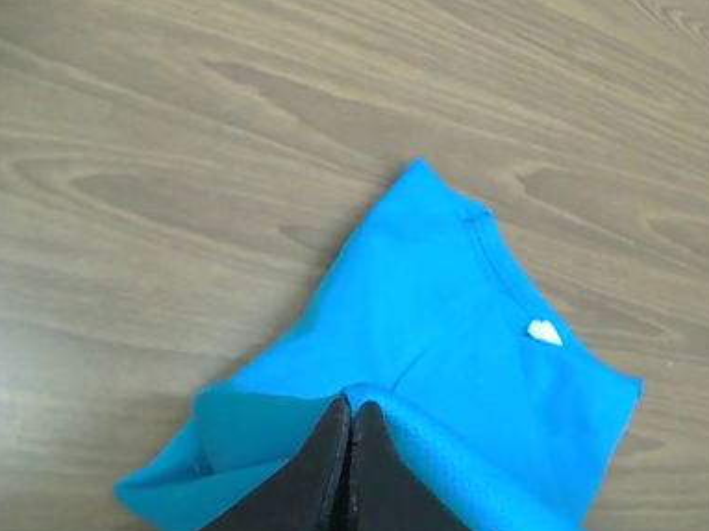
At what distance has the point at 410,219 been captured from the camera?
0.384 metres

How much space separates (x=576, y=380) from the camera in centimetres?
40.6

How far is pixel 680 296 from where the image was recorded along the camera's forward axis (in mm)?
472

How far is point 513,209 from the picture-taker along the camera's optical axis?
42.6 cm

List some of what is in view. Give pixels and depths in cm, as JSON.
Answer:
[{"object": "cloth", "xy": [471, 358], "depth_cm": 38.3}]

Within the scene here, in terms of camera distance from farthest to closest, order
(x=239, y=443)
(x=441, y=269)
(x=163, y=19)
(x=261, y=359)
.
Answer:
(x=441, y=269)
(x=163, y=19)
(x=261, y=359)
(x=239, y=443)

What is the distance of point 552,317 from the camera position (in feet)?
1.357

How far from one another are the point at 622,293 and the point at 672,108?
15.4 centimetres

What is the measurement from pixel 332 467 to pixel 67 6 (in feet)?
0.994

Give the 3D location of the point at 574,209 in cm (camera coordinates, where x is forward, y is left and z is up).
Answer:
(44.8, -13.7, 3.4)

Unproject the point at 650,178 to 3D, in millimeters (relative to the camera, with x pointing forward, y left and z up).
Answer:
(486, -200, 59)

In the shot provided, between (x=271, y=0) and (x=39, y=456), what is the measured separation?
248mm

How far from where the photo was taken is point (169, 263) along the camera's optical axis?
33.1cm

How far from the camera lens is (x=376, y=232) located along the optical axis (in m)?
0.372

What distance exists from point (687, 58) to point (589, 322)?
0.770 feet

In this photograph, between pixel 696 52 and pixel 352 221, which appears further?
pixel 696 52

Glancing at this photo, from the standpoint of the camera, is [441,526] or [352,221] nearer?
[441,526]

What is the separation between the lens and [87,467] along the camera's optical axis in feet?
0.967
